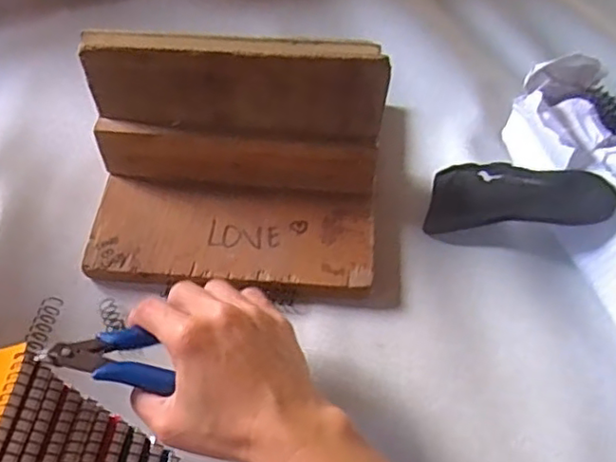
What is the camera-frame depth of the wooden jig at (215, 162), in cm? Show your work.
Edges: (81, 64), (390, 64)
True size across the view ≈ 21.5 cm
Size in pixels = 390 - 81 = 309 px
Focal length ≈ 620 px
Distance from the camera = focal length × true size / size in pixels = 620 × 21.5 / 309 = 43.1 cm
